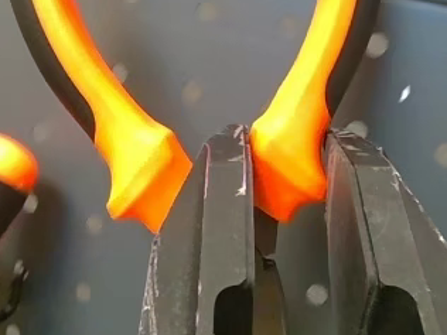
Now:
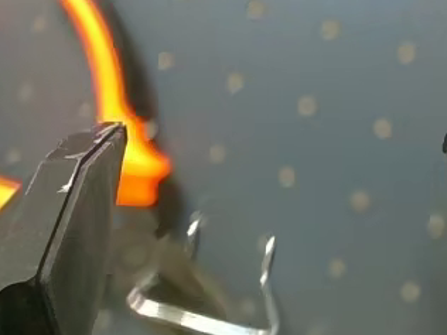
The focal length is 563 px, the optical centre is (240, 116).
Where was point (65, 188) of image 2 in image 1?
on the gripper
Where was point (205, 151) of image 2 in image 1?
[305, 294]
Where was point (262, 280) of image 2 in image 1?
out of view
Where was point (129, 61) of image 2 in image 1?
hidden
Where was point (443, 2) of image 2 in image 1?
out of view
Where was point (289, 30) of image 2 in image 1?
[399, 157]
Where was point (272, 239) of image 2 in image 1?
out of view
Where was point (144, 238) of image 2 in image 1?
out of view
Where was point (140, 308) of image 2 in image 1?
out of view
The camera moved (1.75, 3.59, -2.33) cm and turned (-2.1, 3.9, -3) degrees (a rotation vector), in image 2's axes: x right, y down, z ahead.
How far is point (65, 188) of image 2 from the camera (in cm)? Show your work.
Match in image 1: it moves with the camera, so can't triangulate
Estimated depth ≈ 9.4 cm
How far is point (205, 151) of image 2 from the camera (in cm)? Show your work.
Match in image 1: (305, 294)
Lens distortion: small
Corrected for the turn = (305, 294) rotated by (2.1, -3.9, 3) degrees = (257, 273)
Disparity in y = 273 - 151 = 122 px
Pixels from centre = 273 - 116 = 157 px
Depth = (focal length · move down - pixels from centre · move ahead) / disparity = (563 · 3.59 - 157 · (-2.33)) / 122 = (2021.17 - (-365.81)) / 122 = 2386.98 / 122 = 19.6 cm
